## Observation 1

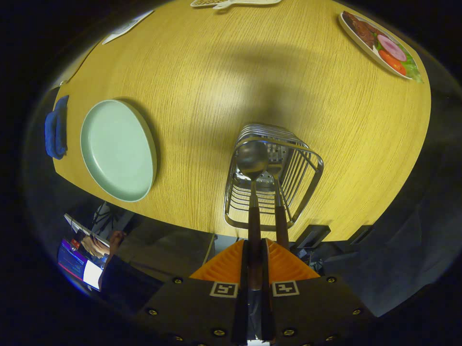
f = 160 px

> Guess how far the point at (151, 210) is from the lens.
32.1 cm
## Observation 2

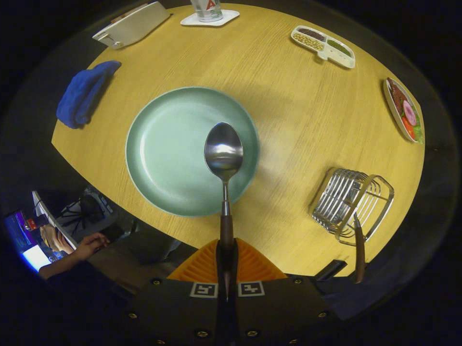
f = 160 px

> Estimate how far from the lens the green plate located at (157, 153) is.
23.8 cm
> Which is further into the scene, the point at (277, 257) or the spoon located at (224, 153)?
the point at (277, 257)
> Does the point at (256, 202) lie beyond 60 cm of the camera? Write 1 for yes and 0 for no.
0
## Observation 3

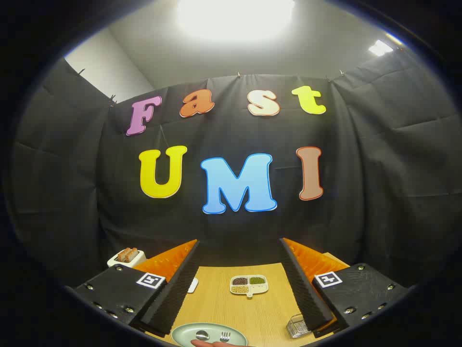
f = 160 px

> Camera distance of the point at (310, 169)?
70.1 cm
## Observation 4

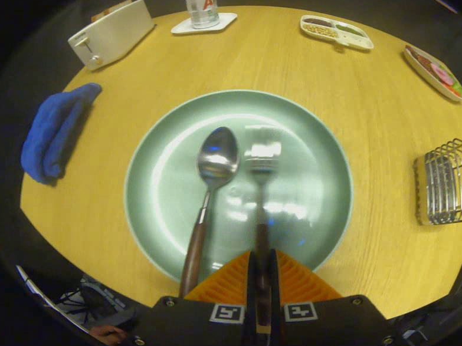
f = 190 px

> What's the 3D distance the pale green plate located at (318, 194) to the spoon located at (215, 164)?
10.1 cm
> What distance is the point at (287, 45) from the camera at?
25.0 cm
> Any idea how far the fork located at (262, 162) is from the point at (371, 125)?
15.2 cm
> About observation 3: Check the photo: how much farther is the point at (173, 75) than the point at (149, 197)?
98.5 cm
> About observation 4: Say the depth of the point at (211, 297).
8.0 cm
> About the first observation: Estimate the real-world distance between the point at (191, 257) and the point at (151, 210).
20.3 cm
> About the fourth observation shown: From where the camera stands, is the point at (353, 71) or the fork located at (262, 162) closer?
the fork located at (262, 162)
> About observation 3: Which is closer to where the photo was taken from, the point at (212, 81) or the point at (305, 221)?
the point at (305, 221)
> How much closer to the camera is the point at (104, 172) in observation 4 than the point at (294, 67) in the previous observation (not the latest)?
124.1 cm
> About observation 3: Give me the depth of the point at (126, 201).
74.9 cm
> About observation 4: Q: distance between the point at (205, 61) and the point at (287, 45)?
14.0 cm
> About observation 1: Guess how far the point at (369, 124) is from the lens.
16.7 cm
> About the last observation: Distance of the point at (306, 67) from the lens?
22.7 cm
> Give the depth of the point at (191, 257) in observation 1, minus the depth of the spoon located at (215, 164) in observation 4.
20.3 cm
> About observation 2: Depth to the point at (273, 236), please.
25.5 cm
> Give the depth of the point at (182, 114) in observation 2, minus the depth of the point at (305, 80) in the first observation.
6.8 cm
